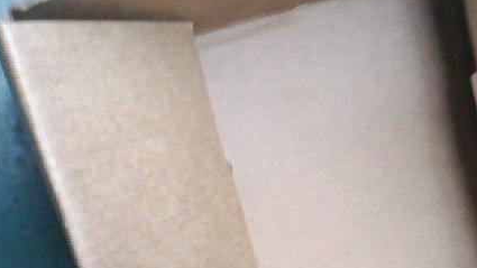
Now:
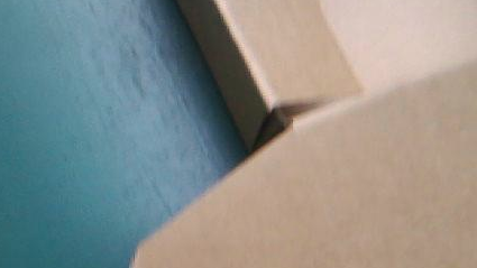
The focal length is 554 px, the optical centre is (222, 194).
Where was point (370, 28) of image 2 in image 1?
[301, 266]
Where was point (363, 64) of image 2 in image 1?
out of view
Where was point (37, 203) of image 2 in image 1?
out of view
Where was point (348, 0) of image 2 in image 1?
[280, 228]
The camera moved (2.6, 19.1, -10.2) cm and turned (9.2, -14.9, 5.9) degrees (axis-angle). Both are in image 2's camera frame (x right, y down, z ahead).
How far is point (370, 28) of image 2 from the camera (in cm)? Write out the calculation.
Match in image 1: (301, 266)
Lens distortion: small
With the camera's turn undone = (301, 266) rotated by (-9.2, 14.9, -5.9) degrees = (476, 351)
Parallax in y = 351 - 28 = 323 px
Pixels from centre = 351 - 194 = 157 px
Depth = (focal length * move down - pixels from centre * move ahead) / parallax = (554 * 19.1 - 157 * (-10.2)) / 323 = (10581.4 - (-1601.4)) / 323 = 12182.8 / 323 = 37.7 cm
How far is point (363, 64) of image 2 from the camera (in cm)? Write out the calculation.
Match in image 1: out of view, so can't triangulate
Estimated depth ≈ 37.4 cm
